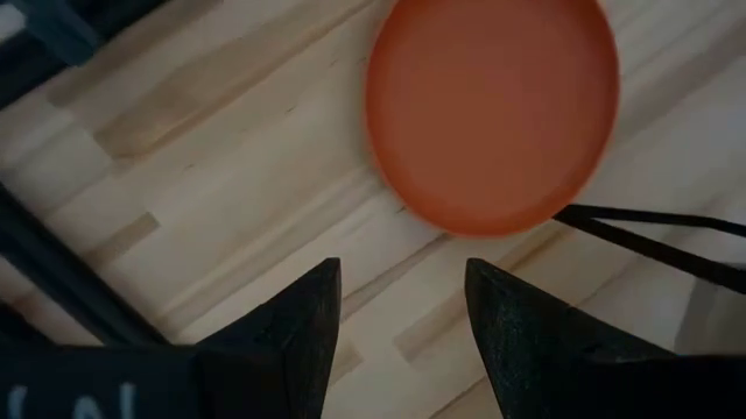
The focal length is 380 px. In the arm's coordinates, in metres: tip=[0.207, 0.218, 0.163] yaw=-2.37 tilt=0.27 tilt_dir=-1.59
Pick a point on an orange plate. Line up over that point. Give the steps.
Orange plate: pixel (490, 111)
Where the gripper would land: (343, 201)
Gap right in the image ≈ 0.111 m
Gap up in the image ≈ 0.068 m
Image right, in the arm's axes = (cos(yaw), sin(yaw)) = (cos(-2.37), sin(-2.37)) = (-0.717, -0.697)
Image up, in the arm's axes = (-sin(yaw), cos(yaw)) = (0.697, -0.717)
Move = gap right × image right + gap up × image up = 0.111 × (-0.717, -0.697) + 0.068 × (0.697, -0.717) = (-0.032, -0.126) m
Goal = tip + move = (0.207, 0.218) + (-0.032, -0.126) = (0.175, 0.092) m
Distance to move = √((-0.032)² + (-0.126)²) = 0.130 m
Lined up before the move (within 0.02 m)? 0.130 ≥ 0.02, so no
